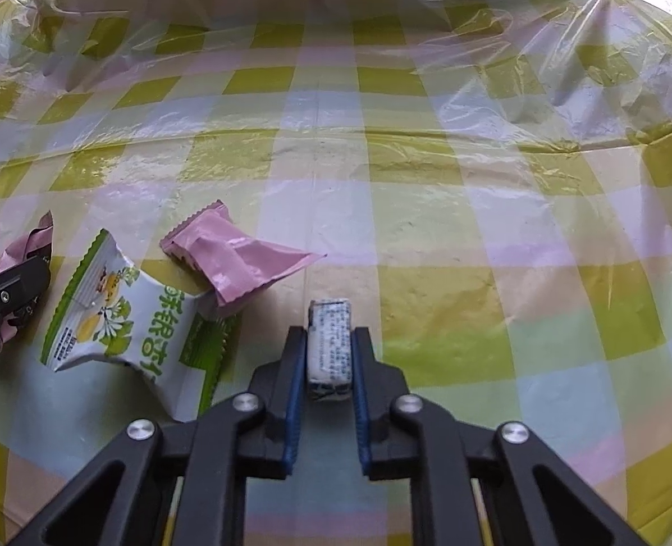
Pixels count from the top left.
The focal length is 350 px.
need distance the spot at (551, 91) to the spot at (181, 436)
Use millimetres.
336 mm
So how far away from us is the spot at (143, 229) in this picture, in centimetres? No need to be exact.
16 cm
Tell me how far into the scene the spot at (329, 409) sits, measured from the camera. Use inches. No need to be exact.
5 in
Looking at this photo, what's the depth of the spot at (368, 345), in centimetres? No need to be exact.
11 cm
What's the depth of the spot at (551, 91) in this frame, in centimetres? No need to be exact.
23 cm
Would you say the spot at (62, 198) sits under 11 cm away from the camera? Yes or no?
no
